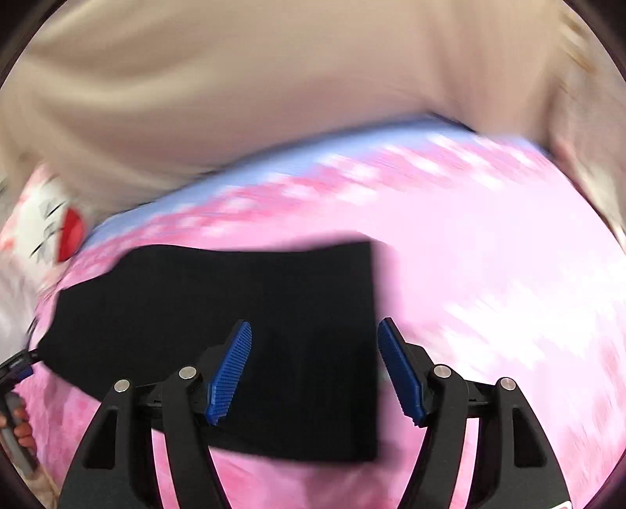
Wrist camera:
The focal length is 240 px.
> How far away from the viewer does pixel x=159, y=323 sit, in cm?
Around 22.2 centimetres.
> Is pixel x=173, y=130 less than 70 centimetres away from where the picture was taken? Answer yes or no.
yes
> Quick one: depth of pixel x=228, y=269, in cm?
Somewhere near 24.4 centimetres.
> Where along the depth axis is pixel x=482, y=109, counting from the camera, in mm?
Its depth is about 292 millimetres.
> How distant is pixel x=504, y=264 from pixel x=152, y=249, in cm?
It's about 42.3 centimetres.
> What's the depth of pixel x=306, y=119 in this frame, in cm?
It's roughly 35.5 centimetres from the lens.
